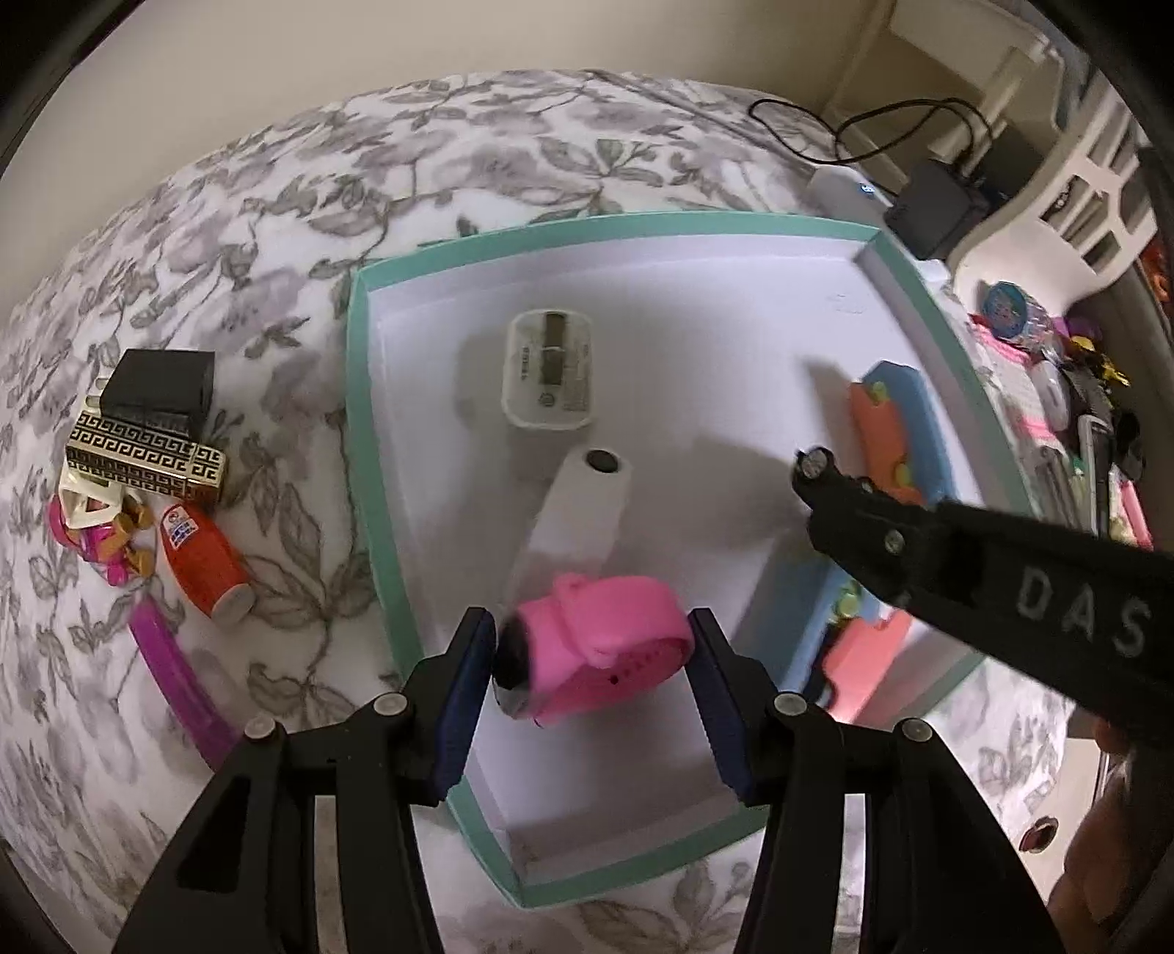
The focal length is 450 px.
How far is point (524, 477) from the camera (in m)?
0.16
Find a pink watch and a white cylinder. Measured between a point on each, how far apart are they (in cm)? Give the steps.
Pink watch: pixel (596, 644), depth ≈ 8.7 cm
White cylinder: pixel (580, 505), depth ≈ 10.9 cm
Difference in the image plane ≈ 2.8 cm
Depth difference = 10.9 - 8.7 = 2.2 cm
Straight-line distance = √(difference in the image plane² + depth difference²) = √(2.8² + 2.2²) = 3.6 cm
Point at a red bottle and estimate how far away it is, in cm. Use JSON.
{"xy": [206, 566], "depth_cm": 11.9}
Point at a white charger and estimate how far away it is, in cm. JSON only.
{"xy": [550, 370], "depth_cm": 12.2}
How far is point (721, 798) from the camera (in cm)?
13.0
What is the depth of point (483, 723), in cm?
13.3
